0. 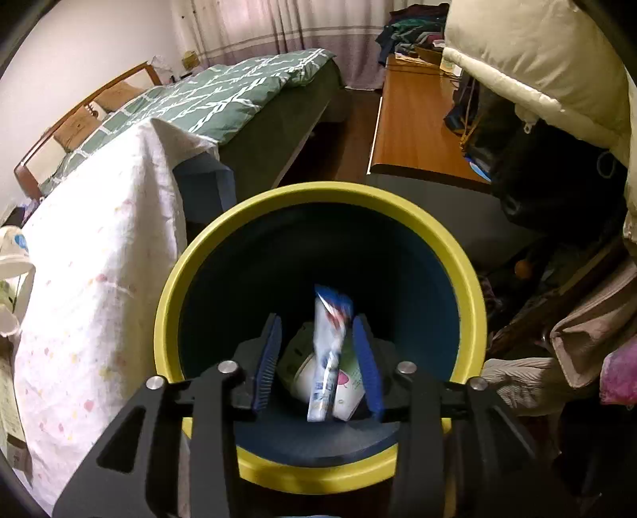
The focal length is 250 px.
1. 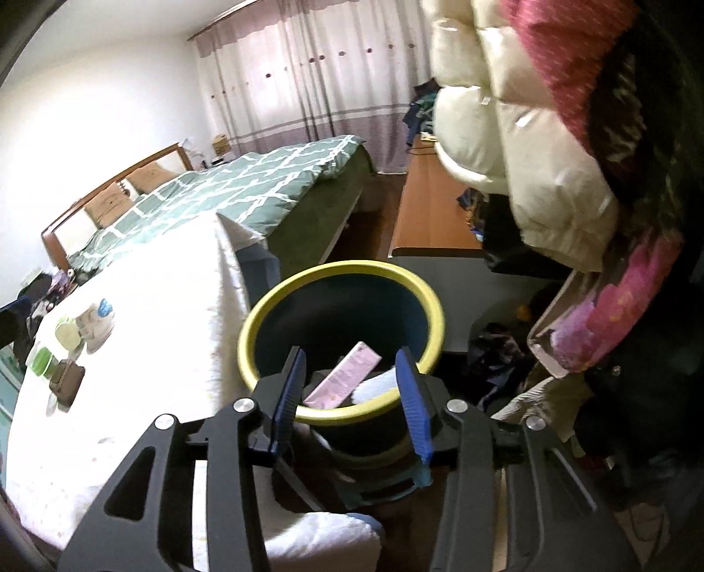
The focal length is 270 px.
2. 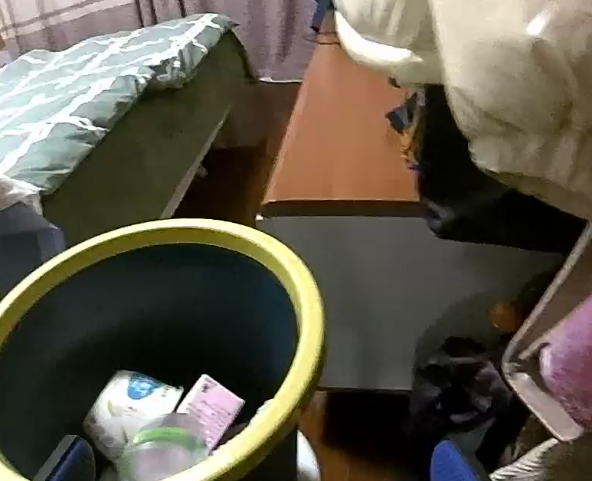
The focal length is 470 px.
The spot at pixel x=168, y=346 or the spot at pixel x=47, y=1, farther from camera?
The spot at pixel x=47, y=1

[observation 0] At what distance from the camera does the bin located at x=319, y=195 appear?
About 212 millimetres

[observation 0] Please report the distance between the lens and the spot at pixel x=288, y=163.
About 1050 millimetres

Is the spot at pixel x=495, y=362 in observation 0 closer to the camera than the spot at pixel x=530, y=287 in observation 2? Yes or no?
Yes

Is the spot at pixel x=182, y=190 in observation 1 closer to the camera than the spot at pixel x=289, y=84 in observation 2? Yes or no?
Yes

